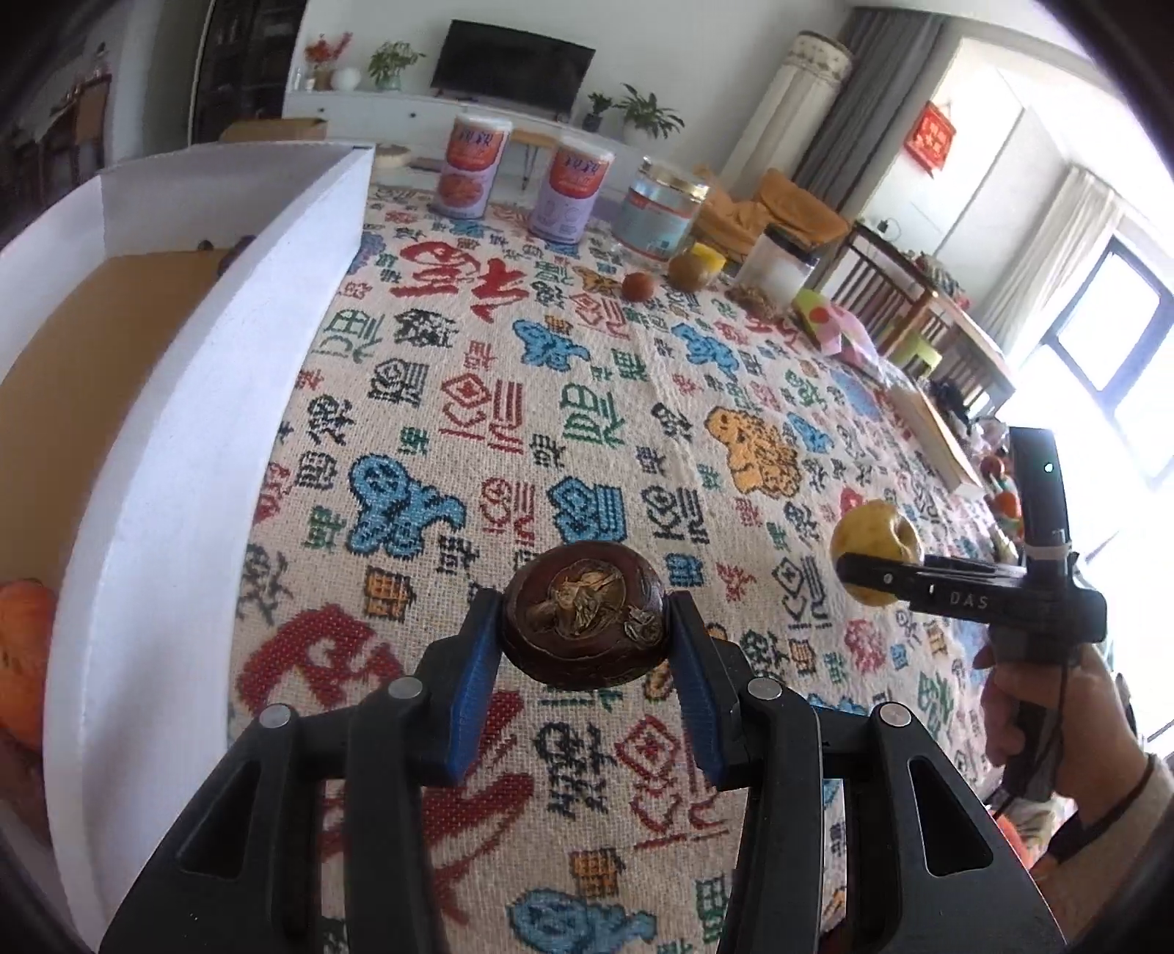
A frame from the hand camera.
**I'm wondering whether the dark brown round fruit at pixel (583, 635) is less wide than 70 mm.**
yes

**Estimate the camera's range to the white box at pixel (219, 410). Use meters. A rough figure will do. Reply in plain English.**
The camera is separated from the white box at pixel (219, 410) by 0.12 m.

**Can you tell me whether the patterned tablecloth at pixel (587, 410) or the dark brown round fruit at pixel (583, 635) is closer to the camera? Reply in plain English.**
When the patterned tablecloth at pixel (587, 410) and the dark brown round fruit at pixel (583, 635) are compared by distance to the camera, the closer is the dark brown round fruit.

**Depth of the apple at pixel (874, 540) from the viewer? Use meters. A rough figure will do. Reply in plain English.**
The apple at pixel (874, 540) is at a depth of 0.24 m.

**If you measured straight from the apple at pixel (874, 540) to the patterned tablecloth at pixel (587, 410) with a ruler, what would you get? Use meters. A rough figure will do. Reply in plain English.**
The patterned tablecloth at pixel (587, 410) lies at a distance from the apple at pixel (874, 540) of about 0.21 m.

